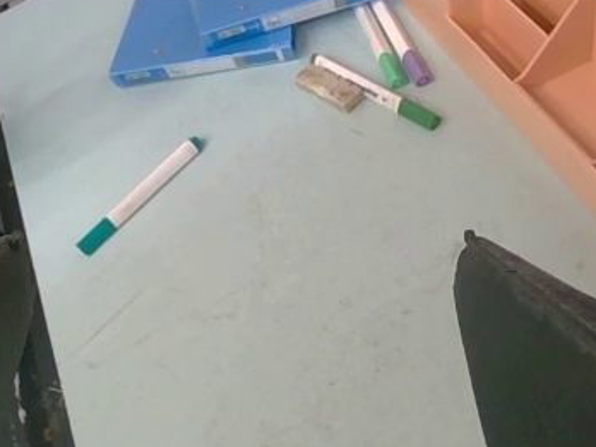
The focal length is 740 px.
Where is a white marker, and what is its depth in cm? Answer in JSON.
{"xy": [190, 149], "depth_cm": 57.1}
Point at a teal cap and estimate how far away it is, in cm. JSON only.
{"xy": [105, 230], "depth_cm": 54.8}
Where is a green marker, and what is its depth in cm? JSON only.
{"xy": [381, 50], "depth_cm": 57.4}
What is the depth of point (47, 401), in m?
0.483
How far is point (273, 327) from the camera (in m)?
0.465
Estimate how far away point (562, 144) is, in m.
0.443
